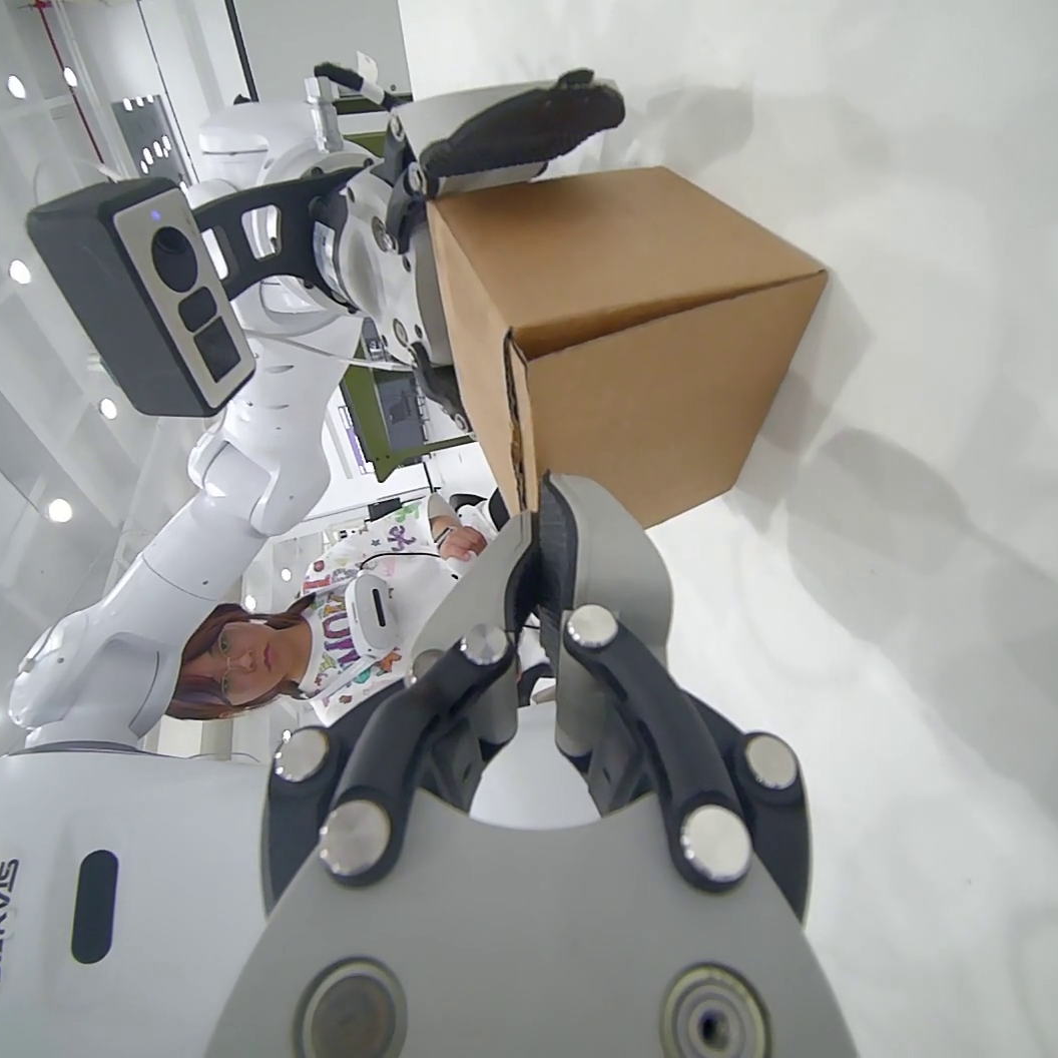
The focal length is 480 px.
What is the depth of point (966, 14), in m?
0.067
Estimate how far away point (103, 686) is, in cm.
43.7
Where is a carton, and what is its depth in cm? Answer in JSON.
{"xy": [630, 331], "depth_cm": 10.2}
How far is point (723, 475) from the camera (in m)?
0.162
